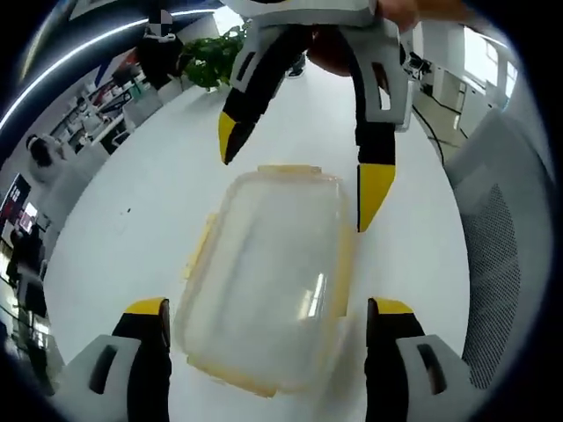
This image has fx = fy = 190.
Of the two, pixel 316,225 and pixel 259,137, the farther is pixel 259,137.
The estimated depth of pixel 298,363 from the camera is 130 millimeters.
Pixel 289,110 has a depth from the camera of 405 millimeters.
